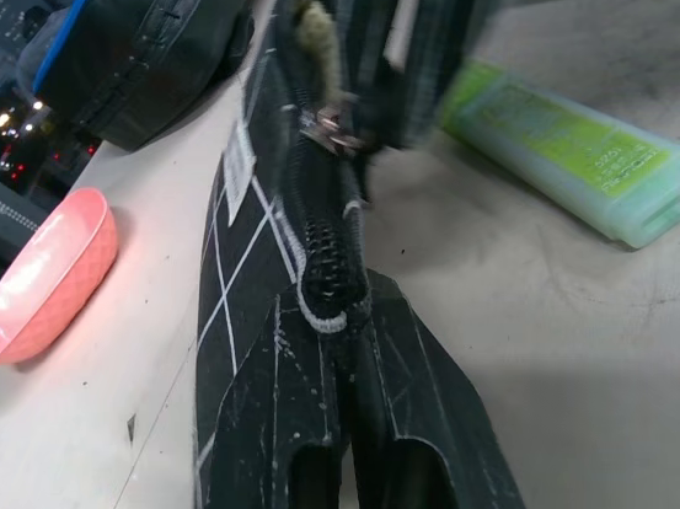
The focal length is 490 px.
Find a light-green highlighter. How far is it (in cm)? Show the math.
Location: (565, 154)
Edges: (549, 197), (585, 107)
Apparent size = √((585 - 549)² + (197 - 107)²) = 97 px
Actual size ≈ 2.7 cm
Distance = focal length · actual size / apparent size = 490 · 2.7 / 97 = 13.6 cm
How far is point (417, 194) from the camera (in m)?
0.176
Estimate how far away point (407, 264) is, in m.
0.161
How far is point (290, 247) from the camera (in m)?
0.098
